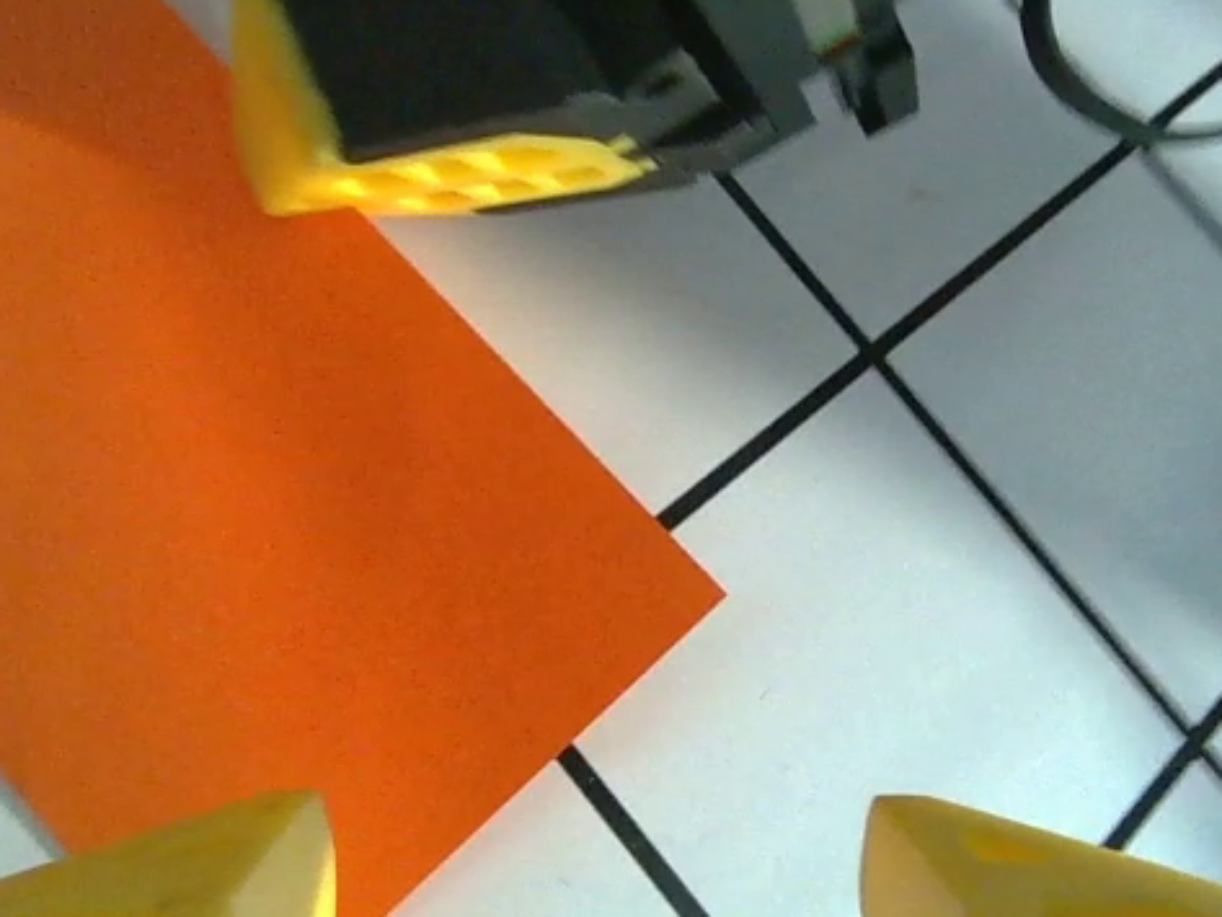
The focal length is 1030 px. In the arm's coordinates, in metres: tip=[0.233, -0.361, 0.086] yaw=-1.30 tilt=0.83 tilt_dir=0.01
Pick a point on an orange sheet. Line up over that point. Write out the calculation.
Orange sheet: pixel (202, 512)
Going straight down, the gripper lands at: (461, 835)
Gap right in the image ≈ -0.044 m
Gap up in the image ≈ 0.050 m
Image right, in the arm's axes = (cos(yaw), sin(yaw)) = (cos(-1.30), sin(-1.30)) = (0.267, -0.964)
Image up, in the arm's axes = (-sin(yaw), cos(yaw)) = (0.964, 0.267)
Move = gap right × image right + gap up × image up = -0.044 × (0.267, -0.964) + 0.050 × (0.964, 0.267) = (0.036, 0.056) m
Goal = tip + move = (0.233, -0.361) + (0.036, 0.056) = (0.269, -0.305) m
Distance to move = √(0.036² + 0.056²) = 0.067 m
Lined up already (within 0.02 m)? 0.067 ≥ 0.02, so no
